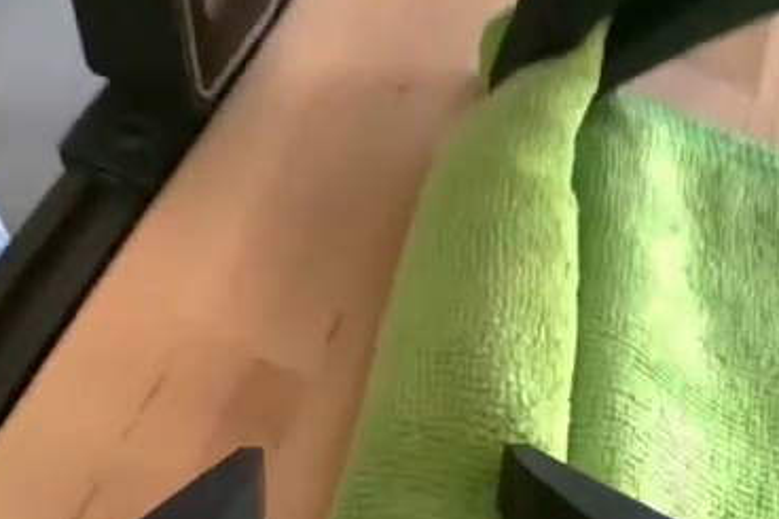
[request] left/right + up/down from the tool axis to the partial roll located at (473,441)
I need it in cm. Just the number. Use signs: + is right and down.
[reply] 1.5, -0.2
